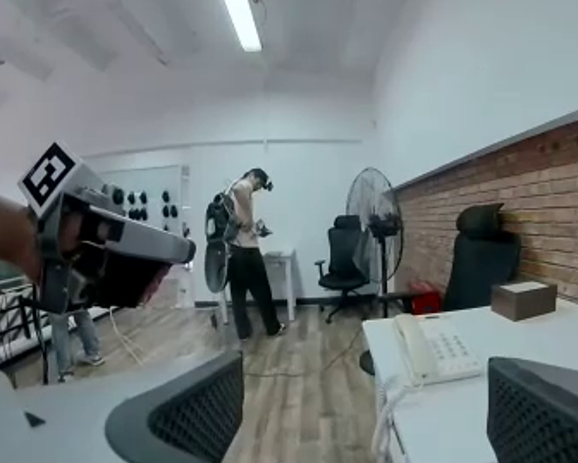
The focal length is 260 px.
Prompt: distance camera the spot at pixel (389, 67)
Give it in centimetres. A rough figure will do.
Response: About 243 cm

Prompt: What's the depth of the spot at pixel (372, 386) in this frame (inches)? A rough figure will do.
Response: About 59 in

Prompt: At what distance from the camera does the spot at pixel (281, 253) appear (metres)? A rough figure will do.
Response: About 2.89 m

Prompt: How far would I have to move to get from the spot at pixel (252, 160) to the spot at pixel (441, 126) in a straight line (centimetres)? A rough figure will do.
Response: About 247 cm

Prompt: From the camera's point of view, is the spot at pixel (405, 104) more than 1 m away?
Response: Yep

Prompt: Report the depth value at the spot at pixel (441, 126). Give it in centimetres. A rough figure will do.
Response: About 143 cm

